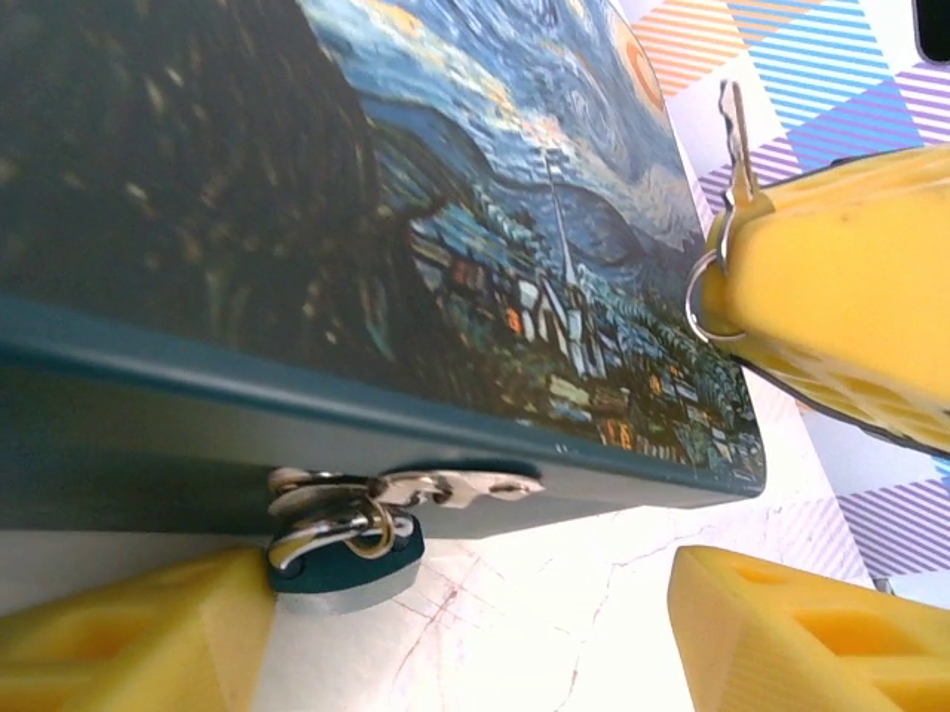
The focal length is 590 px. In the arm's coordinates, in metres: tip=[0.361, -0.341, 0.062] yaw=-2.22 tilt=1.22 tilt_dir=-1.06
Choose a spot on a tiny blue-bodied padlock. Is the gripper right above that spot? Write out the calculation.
Tiny blue-bodied padlock: at (345, 556)
Spot straight below the gripper: (318, 610)
Gap right in the picture ≈ -0.018 m, after correcting for the viewing angle (in raw pixels, the point is right of the landing spot)
Gap up in the picture ≈ 0.001 m
Picture right, in the arm's axes = (cos(yaw), sin(yaw)) = (cos(-2.22), sin(-2.22)) = (-0.605, -0.797)
Picture up, in the arm's axes = (-sin(yaw), cos(yaw)) = (0.797, -0.605)
Move = gap right × picture right + gap up × picture up = -0.018 × (-0.605, -0.797) + 0.001 × (0.797, -0.605) = (0.012, 0.014) m
New position = tip + move = (0.361, -0.341) + (0.012, 0.014) = (0.373, -0.327) m
Distance to move = √(0.012² + 0.014²) = 0.018 m
Lined up (within 0.02 m)? 0.018 < 0.02, so yes
